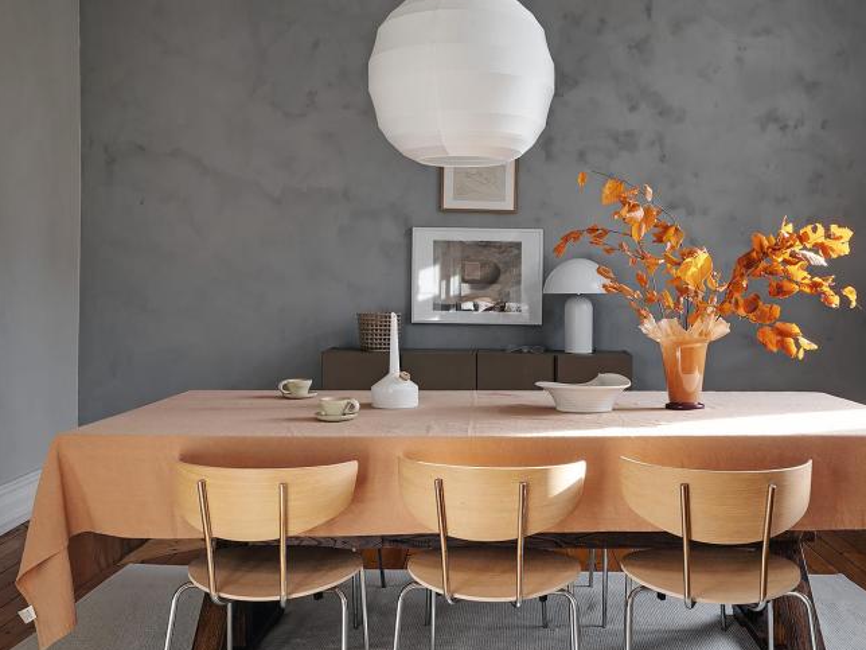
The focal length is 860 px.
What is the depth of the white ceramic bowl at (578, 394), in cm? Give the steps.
Opposite edges: (545, 392), (631, 382)
True size ≈ 28.7 cm
Size in the image = sqrt((631 - 545)^2 + (392 - 382)^2) = 87 px
Depth = focal length * true size / size in the image = 860 * 28.7 / 87 = 283.7 cm
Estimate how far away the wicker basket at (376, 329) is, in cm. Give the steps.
Opposite edges: (356, 324), (402, 324)
True size ≈ 24.6 cm
Size in the image = 402 - 356 = 46 px
Depth = focal length * true size / size in the image = 860 * 24.6 / 46 = 459.9 cm
